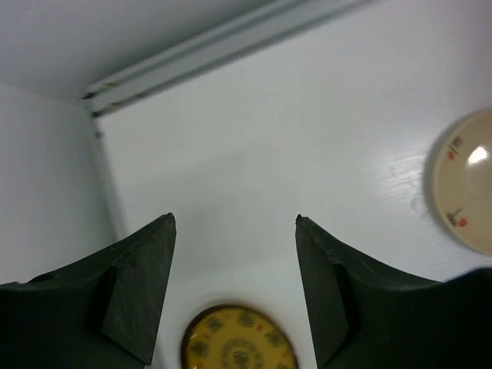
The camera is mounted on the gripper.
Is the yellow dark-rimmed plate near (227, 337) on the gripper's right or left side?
I'm going with left.
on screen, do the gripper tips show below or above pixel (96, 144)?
In the picture, the gripper tips are below pixel (96, 144).
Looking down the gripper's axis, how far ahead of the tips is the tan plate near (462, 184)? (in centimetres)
About 11.0 cm.
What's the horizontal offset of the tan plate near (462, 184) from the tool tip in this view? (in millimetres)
222 mm right or so.
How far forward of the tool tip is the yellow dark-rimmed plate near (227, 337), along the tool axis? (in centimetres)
Still 1.3 cm.
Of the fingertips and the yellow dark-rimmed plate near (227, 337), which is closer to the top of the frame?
The fingertips are nearer the top of the frame than the yellow dark-rimmed plate near (227, 337).
